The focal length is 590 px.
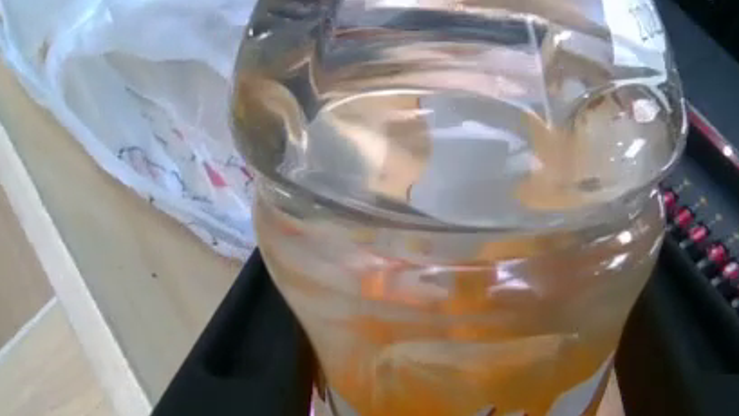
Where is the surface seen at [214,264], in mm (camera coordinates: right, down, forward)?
(-111, 42, 438)

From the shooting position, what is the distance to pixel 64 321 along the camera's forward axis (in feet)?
1.03

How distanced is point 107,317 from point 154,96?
0.31m

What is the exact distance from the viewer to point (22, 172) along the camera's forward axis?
35.3 cm

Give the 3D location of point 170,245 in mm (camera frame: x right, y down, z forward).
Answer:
(-135, 26, 415)

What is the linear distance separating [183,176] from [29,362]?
0.691 feet

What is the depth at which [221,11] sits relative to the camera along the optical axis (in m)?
0.62

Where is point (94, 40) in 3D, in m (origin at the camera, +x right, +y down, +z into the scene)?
(-0.210, -0.128, 0.476)

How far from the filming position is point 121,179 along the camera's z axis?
0.41 meters

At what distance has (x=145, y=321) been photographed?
0.34 m

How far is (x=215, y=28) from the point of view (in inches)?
25.04

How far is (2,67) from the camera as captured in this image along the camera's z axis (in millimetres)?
402

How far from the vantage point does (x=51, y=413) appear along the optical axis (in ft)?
1.02

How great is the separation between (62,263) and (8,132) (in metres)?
0.10

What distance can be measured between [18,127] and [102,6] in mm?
153

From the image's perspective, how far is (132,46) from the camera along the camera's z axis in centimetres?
55.2

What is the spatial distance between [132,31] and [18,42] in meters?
0.14

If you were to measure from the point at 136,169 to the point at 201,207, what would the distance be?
0.05 metres
